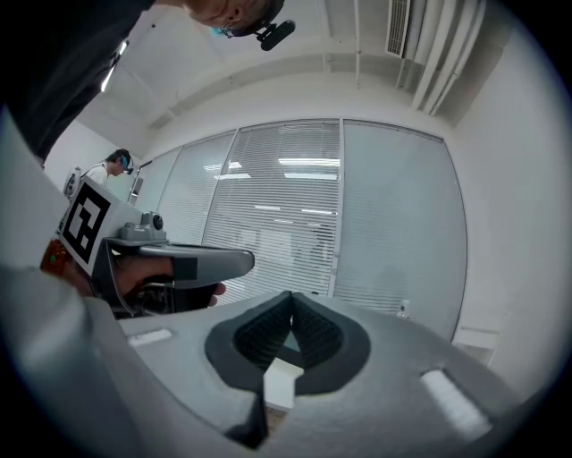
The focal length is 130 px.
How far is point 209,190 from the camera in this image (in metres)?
1.222

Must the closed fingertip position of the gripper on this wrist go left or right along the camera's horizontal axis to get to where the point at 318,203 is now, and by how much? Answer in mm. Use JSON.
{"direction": "right", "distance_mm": 230}

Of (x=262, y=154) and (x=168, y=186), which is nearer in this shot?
(x=262, y=154)

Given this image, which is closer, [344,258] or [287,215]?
[344,258]

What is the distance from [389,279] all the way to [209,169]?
1.867 meters

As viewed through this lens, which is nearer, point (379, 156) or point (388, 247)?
point (388, 247)

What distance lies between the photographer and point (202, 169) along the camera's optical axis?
1.329 metres

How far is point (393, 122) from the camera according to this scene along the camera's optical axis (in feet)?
2.867

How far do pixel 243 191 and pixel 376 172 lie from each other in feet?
3.533

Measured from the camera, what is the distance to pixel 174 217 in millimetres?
1303

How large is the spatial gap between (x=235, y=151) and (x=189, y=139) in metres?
1.087

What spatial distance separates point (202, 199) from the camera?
4.019 feet

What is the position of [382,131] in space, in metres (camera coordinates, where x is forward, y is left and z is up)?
(0.907, -0.850, 0.843)

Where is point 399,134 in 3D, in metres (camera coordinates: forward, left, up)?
(0.857, -1.015, 0.816)

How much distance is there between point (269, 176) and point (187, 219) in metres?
0.983

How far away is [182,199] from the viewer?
132.2 centimetres

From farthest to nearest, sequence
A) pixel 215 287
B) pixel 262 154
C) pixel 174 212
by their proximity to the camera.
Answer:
pixel 174 212 > pixel 262 154 > pixel 215 287

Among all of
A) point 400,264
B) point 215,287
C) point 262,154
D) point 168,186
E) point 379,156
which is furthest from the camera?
point 168,186

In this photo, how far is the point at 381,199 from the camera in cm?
81.5

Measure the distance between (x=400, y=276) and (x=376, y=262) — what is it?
201 millimetres

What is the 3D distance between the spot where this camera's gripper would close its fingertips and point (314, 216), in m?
0.841

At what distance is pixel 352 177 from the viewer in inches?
35.35

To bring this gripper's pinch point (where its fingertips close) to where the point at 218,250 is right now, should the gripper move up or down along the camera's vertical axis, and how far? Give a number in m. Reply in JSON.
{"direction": "up", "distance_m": 0.030}

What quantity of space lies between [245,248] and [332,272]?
2.122 feet

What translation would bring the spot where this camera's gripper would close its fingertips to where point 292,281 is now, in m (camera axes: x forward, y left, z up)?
(0.758, -0.046, -0.322)

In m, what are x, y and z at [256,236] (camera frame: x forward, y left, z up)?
(0.997, 0.233, -0.084)

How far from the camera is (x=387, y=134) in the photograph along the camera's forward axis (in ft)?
2.912
